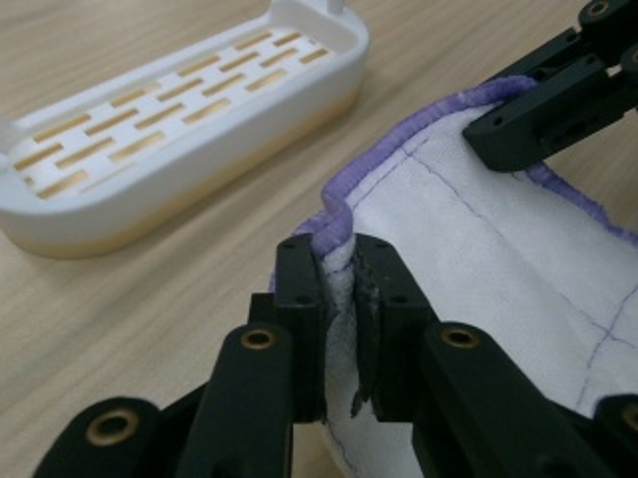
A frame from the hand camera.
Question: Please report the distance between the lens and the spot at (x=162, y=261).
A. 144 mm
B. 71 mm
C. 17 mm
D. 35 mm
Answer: A.

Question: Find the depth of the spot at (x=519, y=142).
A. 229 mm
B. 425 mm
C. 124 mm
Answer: C.

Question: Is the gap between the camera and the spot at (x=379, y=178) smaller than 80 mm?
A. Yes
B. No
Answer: B.

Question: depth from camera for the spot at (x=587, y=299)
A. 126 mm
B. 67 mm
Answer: A.

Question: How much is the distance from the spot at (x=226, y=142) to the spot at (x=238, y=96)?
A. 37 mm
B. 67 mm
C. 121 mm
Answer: A.

